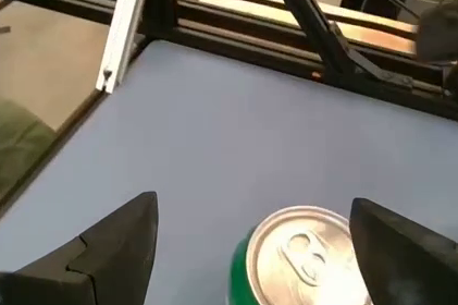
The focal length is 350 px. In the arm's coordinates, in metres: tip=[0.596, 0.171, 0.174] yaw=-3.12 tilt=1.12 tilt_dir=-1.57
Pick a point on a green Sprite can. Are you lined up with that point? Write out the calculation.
Green Sprite can: pixel (299, 304)
Spot straight below the gripper: (245, 271)
Offset right in the picture ≈ 0.020 m
Offset up in the picture ≈ -0.012 m
Picture right, in the arm's axes = (cos(yaw), sin(yaw)) = (cos(-3.12), sin(-3.12)) = (-1.000, -0.022)
Picture up, in the arm's axes = (-sin(yaw), cos(yaw)) = (0.022, -1.000)
Move = offset right · picture right + offset up · picture up = 0.020 · (-1.000, -0.022) + (-0.012) · (0.022, -1.000) = (-0.020, 0.012) m
Target = tip + move = (0.596, 0.171) + (-0.020, 0.012) = (0.576, 0.183) m
Length of the move = √((-0.020)² + 0.012²) = 0.023 m
Lined up (within 0.02 m)? 0.023 ≥ 0.02, so no
